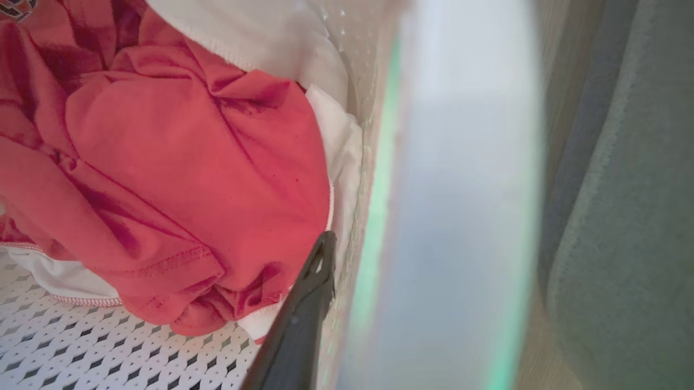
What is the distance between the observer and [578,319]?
0.512 feet

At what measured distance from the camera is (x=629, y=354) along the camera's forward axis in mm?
123

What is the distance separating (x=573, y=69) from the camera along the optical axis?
226mm

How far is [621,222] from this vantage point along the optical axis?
0.139 metres

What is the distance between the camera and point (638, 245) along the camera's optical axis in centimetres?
12.7

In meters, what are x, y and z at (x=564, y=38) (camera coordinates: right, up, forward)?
(0.191, 0.135, 0.225)

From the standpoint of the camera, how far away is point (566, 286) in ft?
0.557

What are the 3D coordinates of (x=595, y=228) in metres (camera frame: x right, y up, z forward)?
(0.149, -0.021, 0.155)

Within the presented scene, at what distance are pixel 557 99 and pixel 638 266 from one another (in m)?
0.170

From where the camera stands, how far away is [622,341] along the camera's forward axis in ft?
0.418

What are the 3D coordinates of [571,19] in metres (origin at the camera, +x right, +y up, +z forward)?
(0.195, 0.151, 0.221)

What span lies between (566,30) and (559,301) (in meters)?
0.226

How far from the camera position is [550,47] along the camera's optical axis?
229mm

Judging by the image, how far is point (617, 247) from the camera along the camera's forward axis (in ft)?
0.457

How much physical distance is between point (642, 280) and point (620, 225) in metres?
0.031

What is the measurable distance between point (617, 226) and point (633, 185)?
0.023 m
